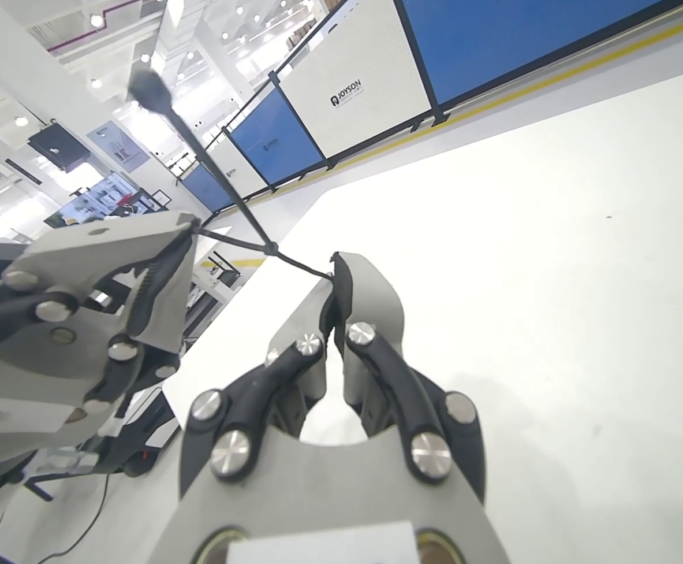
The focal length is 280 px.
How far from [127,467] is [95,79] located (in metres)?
6.480

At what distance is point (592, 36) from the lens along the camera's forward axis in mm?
1471

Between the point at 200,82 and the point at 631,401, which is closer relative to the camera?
the point at 631,401

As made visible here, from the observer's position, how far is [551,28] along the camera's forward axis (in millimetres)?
1516

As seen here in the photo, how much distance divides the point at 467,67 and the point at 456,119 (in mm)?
330

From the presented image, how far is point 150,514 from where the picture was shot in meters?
1.190

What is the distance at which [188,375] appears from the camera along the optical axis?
0.442 m

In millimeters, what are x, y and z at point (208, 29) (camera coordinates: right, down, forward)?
(-2381, -4536, 4501)

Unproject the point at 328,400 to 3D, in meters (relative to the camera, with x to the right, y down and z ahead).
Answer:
(-0.011, 0.116, 0.260)

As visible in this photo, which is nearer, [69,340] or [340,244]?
[69,340]

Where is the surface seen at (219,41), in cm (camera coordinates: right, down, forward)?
(-224.7, -445.8, 464.6)

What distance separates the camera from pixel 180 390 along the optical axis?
0.423m

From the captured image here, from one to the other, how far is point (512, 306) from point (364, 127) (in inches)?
103.02

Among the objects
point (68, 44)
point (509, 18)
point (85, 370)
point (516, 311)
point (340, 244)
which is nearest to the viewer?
point (85, 370)

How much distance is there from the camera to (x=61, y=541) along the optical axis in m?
1.420

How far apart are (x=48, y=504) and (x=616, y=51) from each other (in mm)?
4447

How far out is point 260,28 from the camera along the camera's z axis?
470.6 centimetres

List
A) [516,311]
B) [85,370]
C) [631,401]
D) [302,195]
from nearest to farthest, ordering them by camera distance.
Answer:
1. [85,370]
2. [631,401]
3. [516,311]
4. [302,195]

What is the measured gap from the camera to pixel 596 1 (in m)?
1.357

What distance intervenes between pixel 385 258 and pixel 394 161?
77.05 inches

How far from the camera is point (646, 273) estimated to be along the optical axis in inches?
7.19

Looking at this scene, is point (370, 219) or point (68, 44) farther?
point (68, 44)

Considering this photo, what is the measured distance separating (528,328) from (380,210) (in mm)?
303
